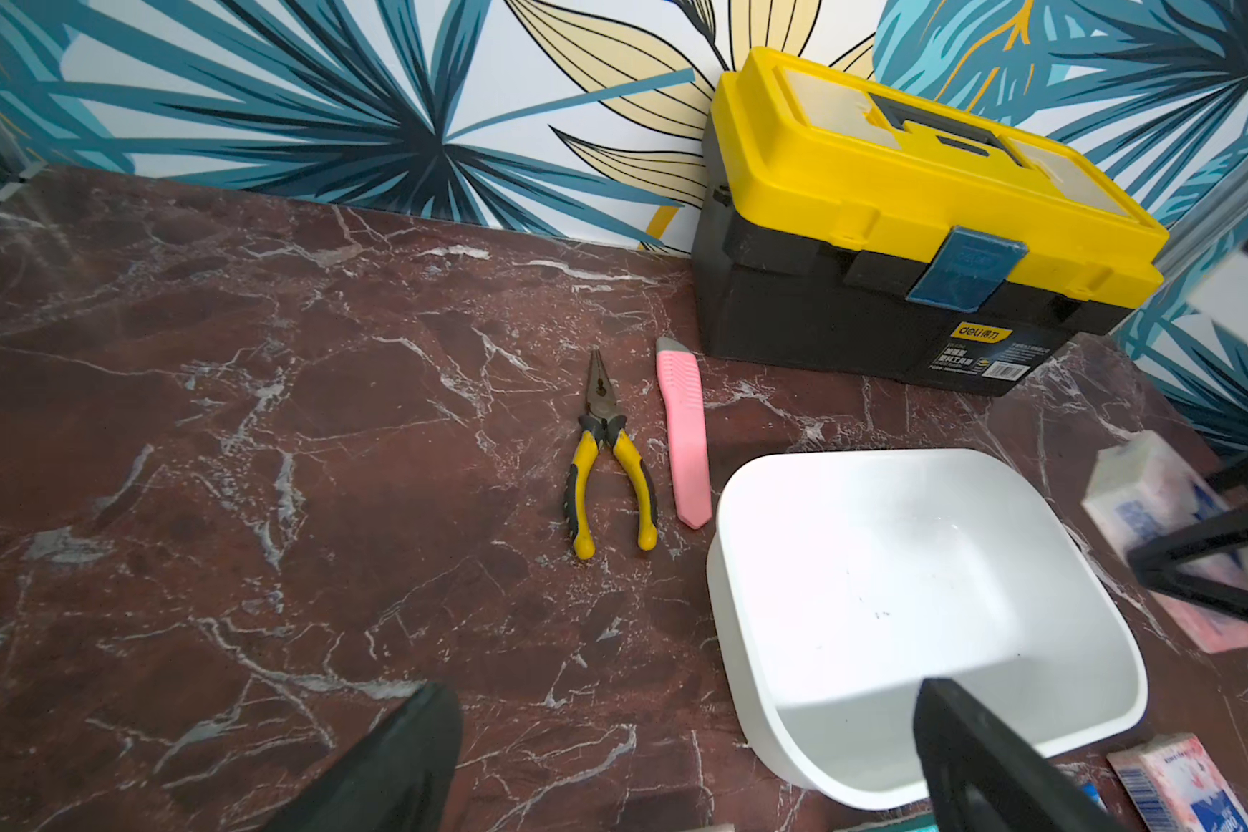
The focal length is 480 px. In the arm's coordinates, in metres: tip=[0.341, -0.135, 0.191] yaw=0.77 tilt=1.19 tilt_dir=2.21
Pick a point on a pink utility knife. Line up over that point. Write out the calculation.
Pink utility knife: at (680, 377)
Where the gripper would land: (575, 795)
Offset right in the image: about 0.044 m
Offset up in the image: about 0.250 m
Image right, in the arm's axes = (cos(yaw), sin(yaw)) = (cos(0.77), sin(0.77)) = (0.718, 0.696)
Image up, in the arm's axes = (-sin(yaw), cos(yaw)) = (-0.696, 0.718)
Move = offset right * image right + offset up * image up = 0.044 * (0.718, 0.696) + 0.250 * (-0.696, 0.718) = (-0.142, 0.210) m
Goal = tip + move = (0.341, -0.135) + (-0.142, 0.210) = (0.199, 0.075) m
Length of the move = sqrt((-0.142)^2 + 0.210^2) = 0.254 m
Lined up before moving (within 0.02 m)? 0.254 >= 0.02, so no
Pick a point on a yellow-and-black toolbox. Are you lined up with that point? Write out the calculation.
Yellow-and-black toolbox: at (913, 243)
Where the gripper would land: (575, 795)
Offset right in the image: about 0.170 m
Offset up in the image: about 0.278 m
Image right, in the arm's axes = (cos(yaw), sin(yaw)) = (cos(0.77), sin(0.77)) = (0.718, 0.696)
Image up, in the arm's axes = (-sin(yaw), cos(yaw)) = (-0.696, 0.718)
Move = offset right * image right + offset up * image up = 0.170 * (0.718, 0.696) + 0.278 * (-0.696, 0.718) = (-0.071, 0.318) m
Goal = tip + move = (0.341, -0.135) + (-0.071, 0.318) = (0.270, 0.183) m
Length of the move = sqrt((-0.071)^2 + 0.318^2) = 0.326 m
Lined up (within 0.02 m)? 0.326 >= 0.02, so no
